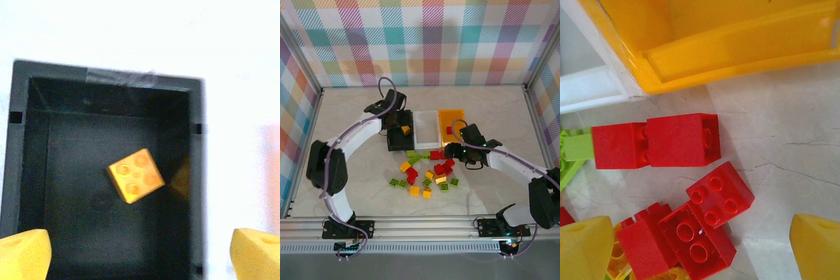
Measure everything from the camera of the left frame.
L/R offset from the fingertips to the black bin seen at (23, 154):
left: 66 mm
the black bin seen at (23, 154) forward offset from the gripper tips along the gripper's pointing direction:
56 mm
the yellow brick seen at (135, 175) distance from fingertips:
95 mm
